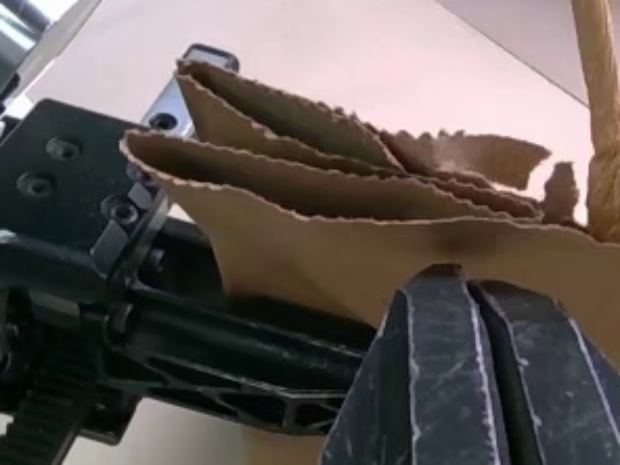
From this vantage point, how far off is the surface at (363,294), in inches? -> 4.7
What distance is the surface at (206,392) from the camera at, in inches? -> 5.6
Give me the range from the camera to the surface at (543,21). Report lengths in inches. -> 11.8
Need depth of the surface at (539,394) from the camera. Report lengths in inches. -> 2.6
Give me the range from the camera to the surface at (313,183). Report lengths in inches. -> 4.5
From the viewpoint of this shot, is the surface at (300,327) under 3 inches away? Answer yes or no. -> no
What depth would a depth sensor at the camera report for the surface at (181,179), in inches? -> 4.6
